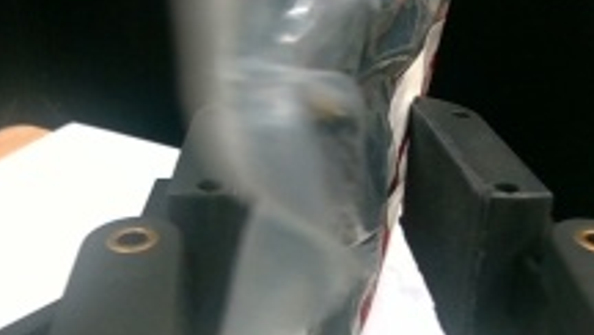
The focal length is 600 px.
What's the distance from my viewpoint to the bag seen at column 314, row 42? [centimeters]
~9.3 centimeters
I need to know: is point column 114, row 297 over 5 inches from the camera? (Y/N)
N
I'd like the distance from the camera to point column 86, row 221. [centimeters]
~46.8 centimeters
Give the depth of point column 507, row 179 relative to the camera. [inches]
~3.4 inches
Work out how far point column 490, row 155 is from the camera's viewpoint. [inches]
~3.6 inches
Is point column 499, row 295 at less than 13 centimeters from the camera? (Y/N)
Y
